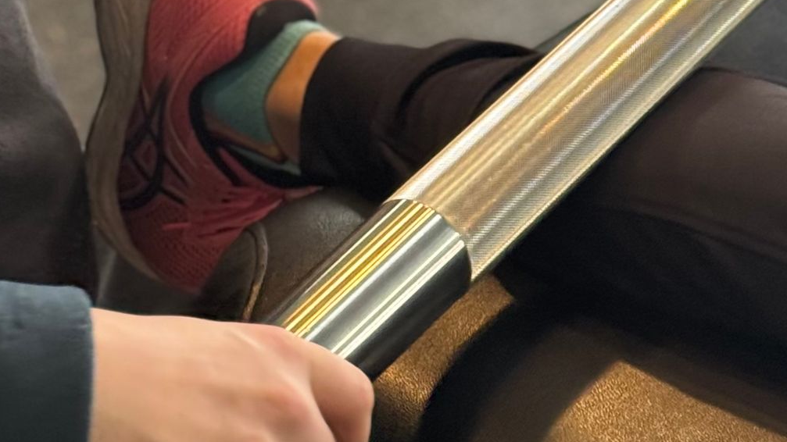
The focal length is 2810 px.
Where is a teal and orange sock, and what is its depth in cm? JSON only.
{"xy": [266, 98], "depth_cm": 155.7}
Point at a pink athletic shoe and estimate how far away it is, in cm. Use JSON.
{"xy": [160, 76], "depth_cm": 162.8}
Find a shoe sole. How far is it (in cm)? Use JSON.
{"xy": [131, 26], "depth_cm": 167.3}
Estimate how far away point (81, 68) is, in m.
2.29
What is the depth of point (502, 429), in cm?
126.5
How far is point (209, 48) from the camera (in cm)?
160.1
